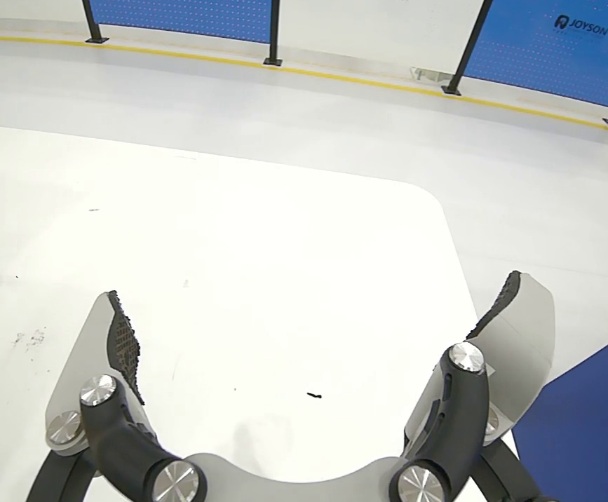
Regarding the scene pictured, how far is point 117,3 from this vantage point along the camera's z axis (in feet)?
7.835

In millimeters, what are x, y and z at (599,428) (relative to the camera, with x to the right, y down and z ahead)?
(554, 335, 573)

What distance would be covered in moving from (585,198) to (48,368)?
2396 mm

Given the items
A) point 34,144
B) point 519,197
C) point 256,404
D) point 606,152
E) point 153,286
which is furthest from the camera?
point 606,152

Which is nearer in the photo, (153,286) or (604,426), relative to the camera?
(153,286)

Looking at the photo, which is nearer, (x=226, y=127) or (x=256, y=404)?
(x=256, y=404)

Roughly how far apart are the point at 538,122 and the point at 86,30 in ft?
11.372

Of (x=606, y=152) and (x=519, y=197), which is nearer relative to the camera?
(x=519, y=197)

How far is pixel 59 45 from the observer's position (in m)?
2.412

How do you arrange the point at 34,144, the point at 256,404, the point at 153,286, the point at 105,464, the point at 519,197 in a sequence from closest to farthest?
the point at 105,464 < the point at 256,404 < the point at 153,286 < the point at 34,144 < the point at 519,197

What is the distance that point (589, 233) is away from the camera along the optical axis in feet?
5.218

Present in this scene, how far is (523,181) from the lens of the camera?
1.833 m

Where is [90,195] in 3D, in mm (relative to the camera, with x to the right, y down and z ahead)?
(-259, -66, 411)

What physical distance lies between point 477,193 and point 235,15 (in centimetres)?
205.8

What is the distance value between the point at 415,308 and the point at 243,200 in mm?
245

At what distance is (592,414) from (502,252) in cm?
92.4

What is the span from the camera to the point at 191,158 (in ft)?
1.573

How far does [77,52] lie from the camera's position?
7.673 ft

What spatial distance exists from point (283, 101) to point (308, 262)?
2000 millimetres

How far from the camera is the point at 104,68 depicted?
2.202m

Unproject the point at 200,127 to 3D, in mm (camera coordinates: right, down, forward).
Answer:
(-563, -654, 1827)

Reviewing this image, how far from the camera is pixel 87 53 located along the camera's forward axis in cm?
234.4

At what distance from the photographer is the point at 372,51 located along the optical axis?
245.8 cm
